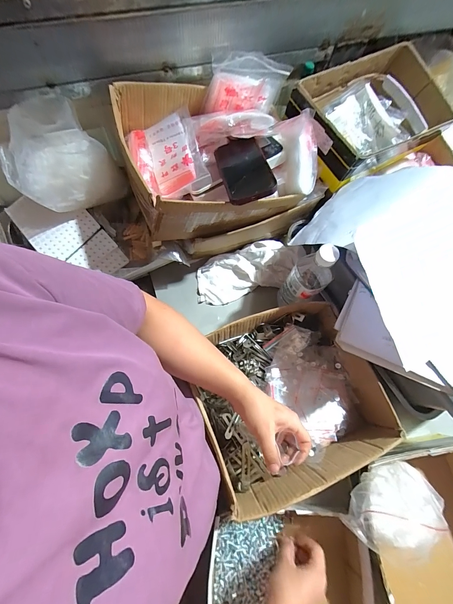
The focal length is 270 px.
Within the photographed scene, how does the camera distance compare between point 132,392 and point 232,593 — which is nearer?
point 132,392

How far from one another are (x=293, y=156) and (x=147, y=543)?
1.907 feet

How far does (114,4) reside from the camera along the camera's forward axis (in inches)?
15.19

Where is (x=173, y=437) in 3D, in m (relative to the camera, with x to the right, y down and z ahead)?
(-0.056, 0.144, 0.282)

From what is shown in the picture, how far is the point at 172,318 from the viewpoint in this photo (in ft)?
1.305

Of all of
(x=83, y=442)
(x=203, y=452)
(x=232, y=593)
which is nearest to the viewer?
(x=83, y=442)

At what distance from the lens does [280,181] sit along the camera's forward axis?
516 mm

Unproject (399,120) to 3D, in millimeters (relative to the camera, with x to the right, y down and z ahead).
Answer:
(380, -397, 594)

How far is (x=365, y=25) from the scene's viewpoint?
0.530 meters

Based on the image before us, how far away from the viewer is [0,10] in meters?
0.357

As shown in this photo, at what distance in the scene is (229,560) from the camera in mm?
440

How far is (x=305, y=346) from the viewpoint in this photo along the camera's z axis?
0.503 m

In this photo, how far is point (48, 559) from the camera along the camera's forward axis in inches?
6.30

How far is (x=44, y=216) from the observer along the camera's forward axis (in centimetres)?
55.9

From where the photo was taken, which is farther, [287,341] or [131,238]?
[131,238]

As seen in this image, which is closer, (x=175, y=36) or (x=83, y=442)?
(x=83, y=442)

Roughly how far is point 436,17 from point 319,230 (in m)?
0.518

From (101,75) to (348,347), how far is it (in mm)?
630

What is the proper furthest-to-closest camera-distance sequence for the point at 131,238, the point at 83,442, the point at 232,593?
the point at 131,238
the point at 232,593
the point at 83,442

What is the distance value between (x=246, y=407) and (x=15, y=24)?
0.619 m

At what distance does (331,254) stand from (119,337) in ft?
1.073

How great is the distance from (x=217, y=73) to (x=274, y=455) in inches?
25.33

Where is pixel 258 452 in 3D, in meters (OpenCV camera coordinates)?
(0.059, 0.274, 0.486)
